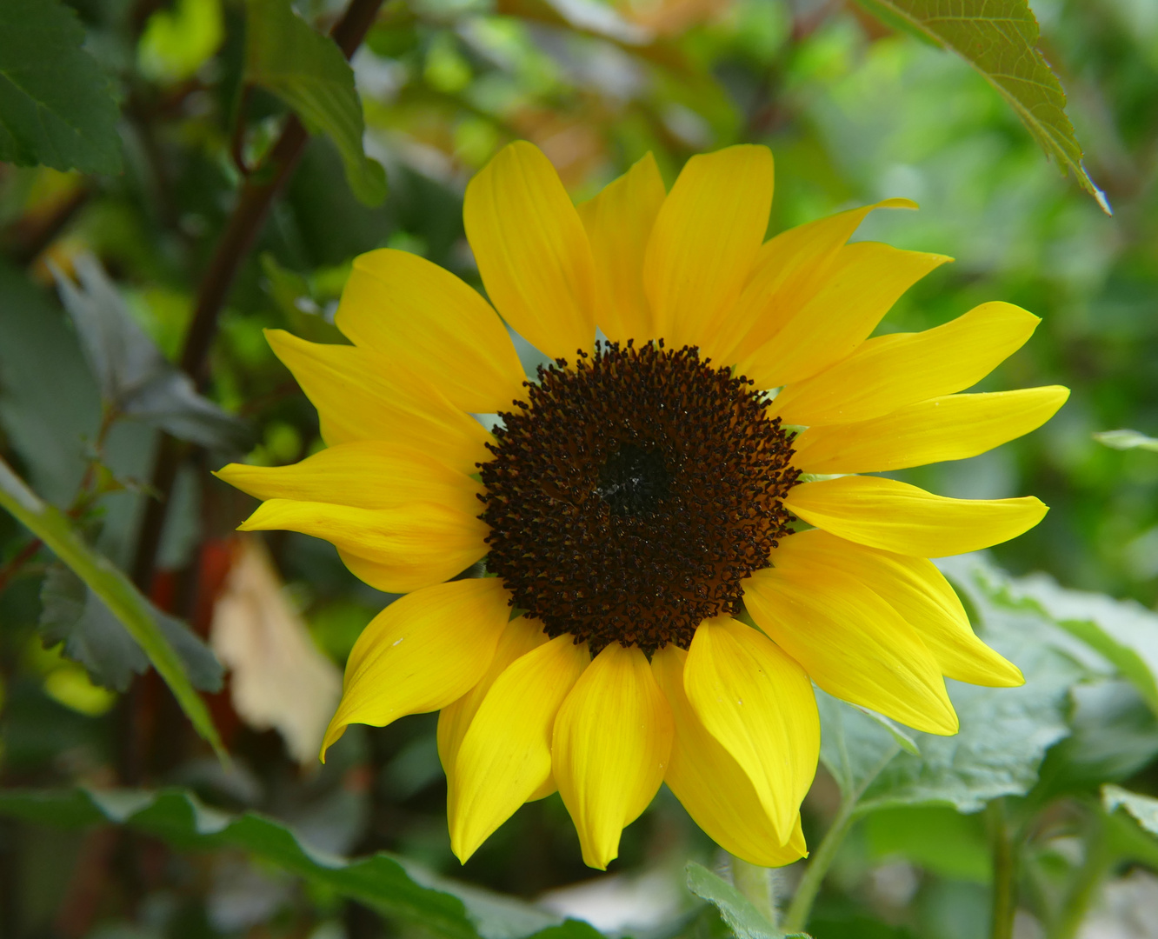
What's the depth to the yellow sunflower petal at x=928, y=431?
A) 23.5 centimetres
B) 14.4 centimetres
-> A) 23.5 centimetres
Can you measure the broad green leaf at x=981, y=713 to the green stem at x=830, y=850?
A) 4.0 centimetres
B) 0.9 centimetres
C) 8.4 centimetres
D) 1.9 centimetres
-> A) 4.0 centimetres
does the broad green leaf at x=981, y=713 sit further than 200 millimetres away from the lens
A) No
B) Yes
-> B) Yes
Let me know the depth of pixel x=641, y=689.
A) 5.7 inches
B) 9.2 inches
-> B) 9.2 inches
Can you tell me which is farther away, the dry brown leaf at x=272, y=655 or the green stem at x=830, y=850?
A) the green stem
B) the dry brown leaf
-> B) the dry brown leaf
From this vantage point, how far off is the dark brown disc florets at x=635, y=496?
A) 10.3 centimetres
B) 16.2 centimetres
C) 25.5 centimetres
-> C) 25.5 centimetres
